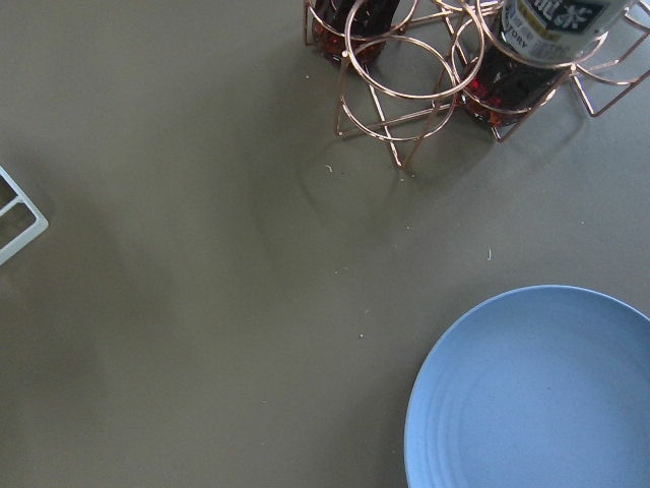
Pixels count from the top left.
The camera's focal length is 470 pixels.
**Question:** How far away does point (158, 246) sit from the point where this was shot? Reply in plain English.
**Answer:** Point (158, 246) sits about 36.8 cm away.

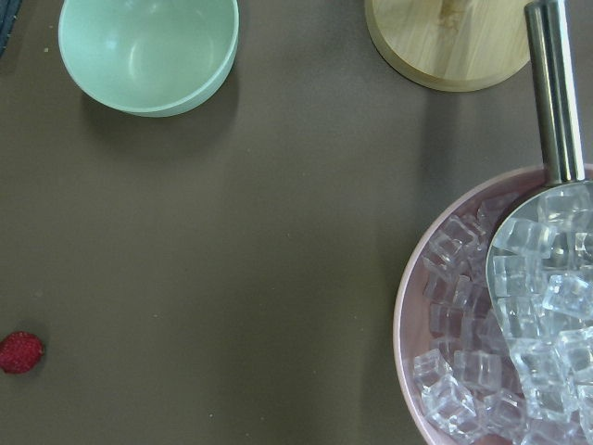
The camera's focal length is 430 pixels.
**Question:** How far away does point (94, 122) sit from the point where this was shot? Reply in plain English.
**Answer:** Point (94, 122) sits about 36.9 cm away.

